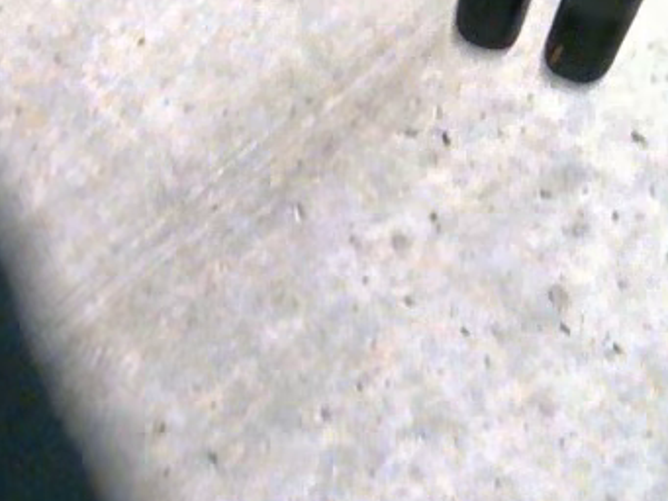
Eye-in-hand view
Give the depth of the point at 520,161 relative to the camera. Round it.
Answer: 53 cm
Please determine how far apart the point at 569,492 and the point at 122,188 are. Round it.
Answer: 36 cm
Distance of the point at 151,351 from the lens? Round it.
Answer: 52 cm
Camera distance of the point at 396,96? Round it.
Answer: 55 cm
